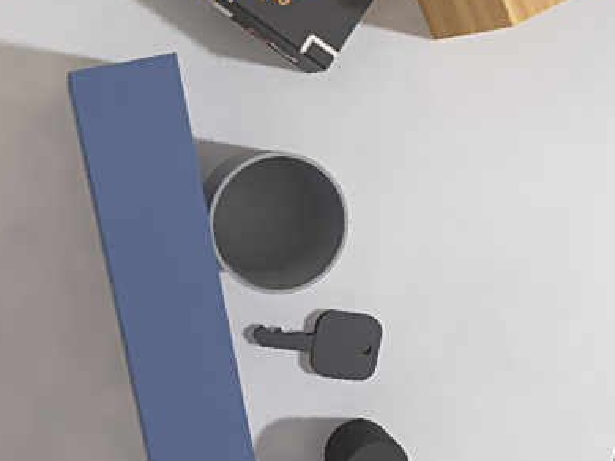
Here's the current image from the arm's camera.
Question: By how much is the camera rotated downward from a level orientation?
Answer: Around 74°.

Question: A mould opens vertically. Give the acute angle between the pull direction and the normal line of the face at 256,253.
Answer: Around 0°.

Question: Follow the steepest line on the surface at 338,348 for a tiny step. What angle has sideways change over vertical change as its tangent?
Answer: Around 90°.

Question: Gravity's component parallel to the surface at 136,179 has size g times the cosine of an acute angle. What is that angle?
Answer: Around 90°.

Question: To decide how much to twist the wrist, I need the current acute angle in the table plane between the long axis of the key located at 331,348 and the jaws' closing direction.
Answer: Around 10°.

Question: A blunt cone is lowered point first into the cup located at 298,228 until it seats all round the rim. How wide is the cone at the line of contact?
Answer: Around 4.4cm.

